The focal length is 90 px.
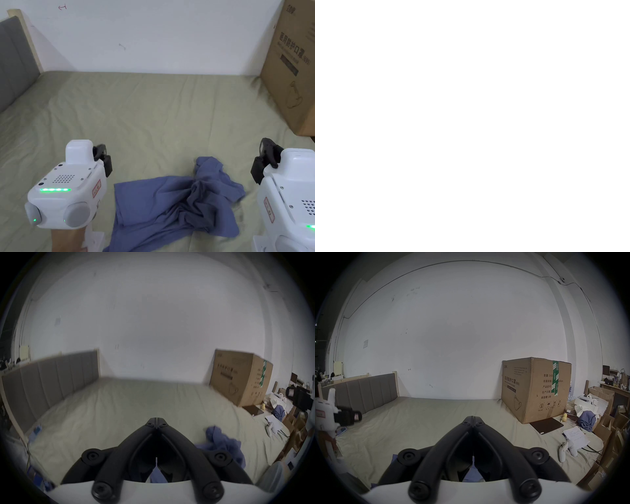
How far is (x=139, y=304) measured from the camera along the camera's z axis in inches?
34.46

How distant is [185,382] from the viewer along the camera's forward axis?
1.150 m

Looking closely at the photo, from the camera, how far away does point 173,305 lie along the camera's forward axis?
88.7cm

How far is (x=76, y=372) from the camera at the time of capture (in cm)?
64.2

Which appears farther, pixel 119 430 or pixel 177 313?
pixel 177 313

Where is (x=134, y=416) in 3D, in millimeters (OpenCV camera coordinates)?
(-130, 214, 493)

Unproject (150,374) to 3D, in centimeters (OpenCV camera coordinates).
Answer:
(-9.1, -5.5, 114.4)

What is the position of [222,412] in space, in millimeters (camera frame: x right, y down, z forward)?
(470, 253, 546)

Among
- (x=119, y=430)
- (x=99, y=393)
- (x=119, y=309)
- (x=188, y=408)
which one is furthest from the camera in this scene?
(x=119, y=309)

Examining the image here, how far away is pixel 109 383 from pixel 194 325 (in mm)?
1188

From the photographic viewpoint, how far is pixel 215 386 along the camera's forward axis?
104.5 cm

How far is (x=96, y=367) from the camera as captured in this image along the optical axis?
1.009 m

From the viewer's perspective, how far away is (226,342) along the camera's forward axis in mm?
1011

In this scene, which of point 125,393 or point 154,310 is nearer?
point 125,393

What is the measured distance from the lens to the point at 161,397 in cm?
73.6

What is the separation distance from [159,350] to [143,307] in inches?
22.32

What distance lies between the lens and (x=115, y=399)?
639 millimetres

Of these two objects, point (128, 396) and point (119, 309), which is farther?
point (119, 309)

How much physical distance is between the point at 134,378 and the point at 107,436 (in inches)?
34.35

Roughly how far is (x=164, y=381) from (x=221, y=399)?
0.666 meters

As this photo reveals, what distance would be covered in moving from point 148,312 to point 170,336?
398 mm

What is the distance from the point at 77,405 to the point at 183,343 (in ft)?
3.909

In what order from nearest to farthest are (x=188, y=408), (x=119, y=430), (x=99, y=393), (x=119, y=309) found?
(x=119, y=430)
(x=188, y=408)
(x=99, y=393)
(x=119, y=309)
